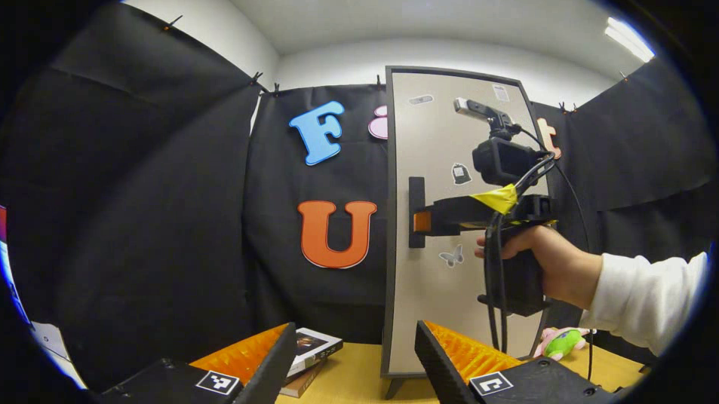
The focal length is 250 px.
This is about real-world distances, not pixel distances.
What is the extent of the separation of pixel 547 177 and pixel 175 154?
1120 millimetres

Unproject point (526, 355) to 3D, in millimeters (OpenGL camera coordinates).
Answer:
(408, -411, -360)

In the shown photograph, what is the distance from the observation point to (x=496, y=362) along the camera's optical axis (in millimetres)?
76

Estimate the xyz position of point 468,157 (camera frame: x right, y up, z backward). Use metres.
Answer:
(0.232, 0.112, -0.471)

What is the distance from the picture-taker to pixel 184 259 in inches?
25.76

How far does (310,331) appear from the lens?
0.663m

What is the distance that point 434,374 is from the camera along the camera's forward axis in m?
0.093

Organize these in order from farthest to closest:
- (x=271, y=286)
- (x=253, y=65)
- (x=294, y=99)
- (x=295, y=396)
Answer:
1. (x=253, y=65)
2. (x=294, y=99)
3. (x=271, y=286)
4. (x=295, y=396)

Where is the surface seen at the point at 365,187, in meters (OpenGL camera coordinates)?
(0.024, 0.066, -0.946)

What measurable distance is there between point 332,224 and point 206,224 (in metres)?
0.488

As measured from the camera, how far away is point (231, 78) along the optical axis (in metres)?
0.878

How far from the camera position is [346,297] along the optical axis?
2.732 feet

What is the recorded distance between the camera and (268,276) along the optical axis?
89.6 cm

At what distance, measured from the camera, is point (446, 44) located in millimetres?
1435

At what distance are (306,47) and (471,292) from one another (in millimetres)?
2266

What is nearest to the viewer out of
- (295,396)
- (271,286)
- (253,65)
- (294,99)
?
(295,396)

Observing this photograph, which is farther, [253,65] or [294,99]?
[253,65]

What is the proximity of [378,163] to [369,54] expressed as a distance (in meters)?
1.253

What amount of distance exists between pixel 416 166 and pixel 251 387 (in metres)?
0.478

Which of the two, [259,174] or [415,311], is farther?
[259,174]

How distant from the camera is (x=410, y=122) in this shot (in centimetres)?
50.3

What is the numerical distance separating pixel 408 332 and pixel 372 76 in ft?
5.519
